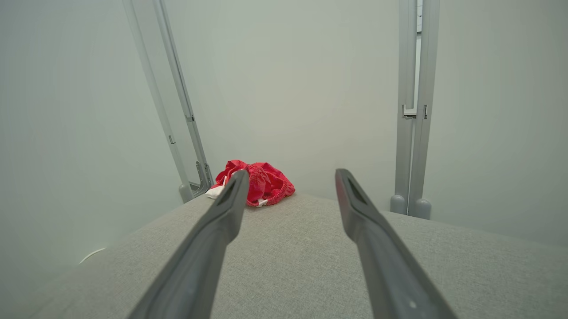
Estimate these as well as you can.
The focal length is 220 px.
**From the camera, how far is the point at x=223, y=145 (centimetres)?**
approx. 106.9 cm

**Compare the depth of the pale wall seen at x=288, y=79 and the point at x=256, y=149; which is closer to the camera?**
the pale wall seen at x=288, y=79

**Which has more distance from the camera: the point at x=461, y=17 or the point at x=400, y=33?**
the point at x=400, y=33

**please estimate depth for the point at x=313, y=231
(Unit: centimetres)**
approx. 34.5 cm

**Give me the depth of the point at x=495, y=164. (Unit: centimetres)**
approx. 48.3 cm

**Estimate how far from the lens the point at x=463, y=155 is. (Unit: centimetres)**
approx. 51.7 cm

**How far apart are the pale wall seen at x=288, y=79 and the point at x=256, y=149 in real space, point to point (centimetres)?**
approx. 33.0 cm

